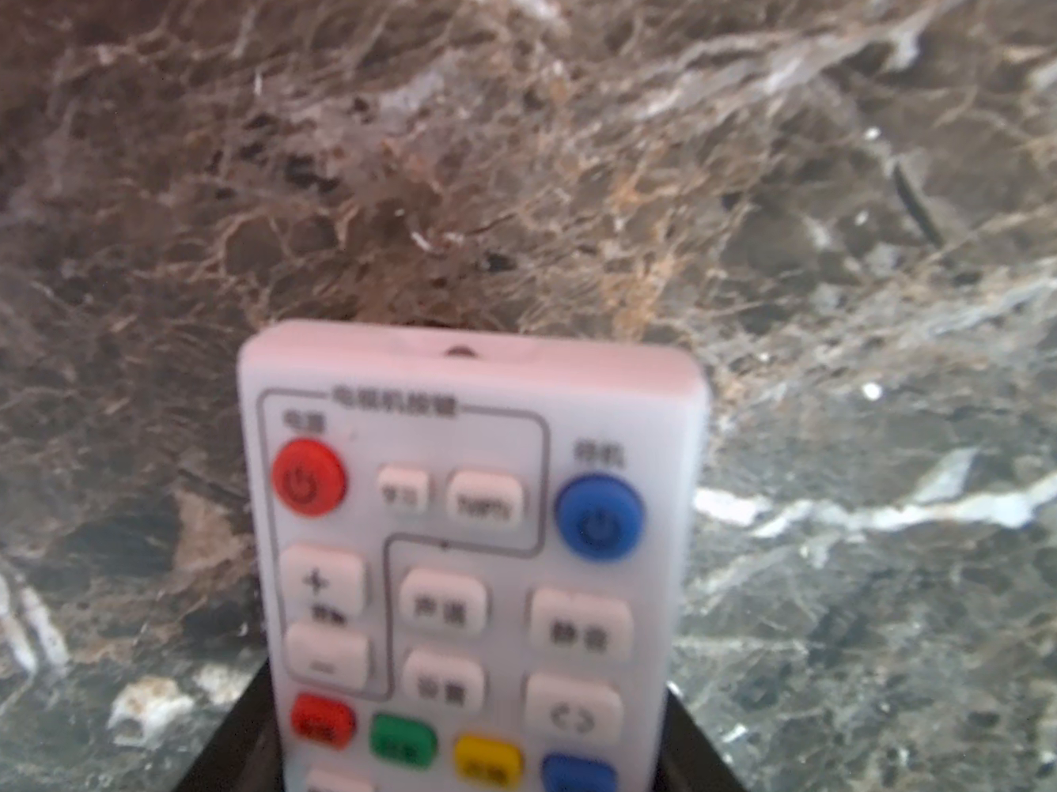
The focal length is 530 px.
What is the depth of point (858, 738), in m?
0.114
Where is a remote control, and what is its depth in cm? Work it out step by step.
Location: (471, 473)
Opposite edges: (261, 580), (681, 580)
Size in pixels = 681 - 261 = 420 px
Actual size ≈ 5.0 cm
Distance from the camera = focal length × actual size / size in pixels = 530 × 5.0 / 420 = 6.3 cm
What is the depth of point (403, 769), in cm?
7.1
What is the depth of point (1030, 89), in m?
0.087
